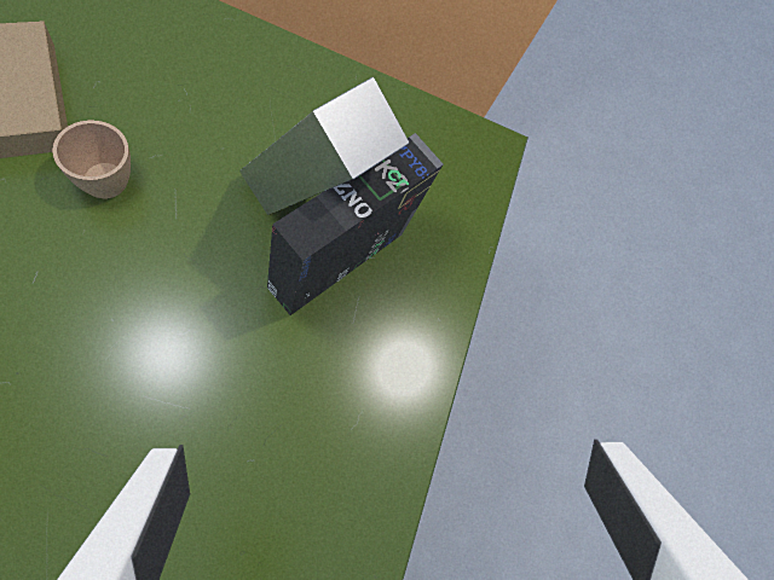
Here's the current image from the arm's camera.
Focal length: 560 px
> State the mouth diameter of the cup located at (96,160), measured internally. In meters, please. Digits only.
0.047
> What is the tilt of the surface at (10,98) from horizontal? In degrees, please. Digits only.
0
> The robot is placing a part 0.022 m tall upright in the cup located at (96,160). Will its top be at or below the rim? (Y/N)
Y
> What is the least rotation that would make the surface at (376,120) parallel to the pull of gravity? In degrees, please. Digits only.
66
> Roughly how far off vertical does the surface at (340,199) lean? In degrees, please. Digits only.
90
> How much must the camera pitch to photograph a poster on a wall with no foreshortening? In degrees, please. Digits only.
66
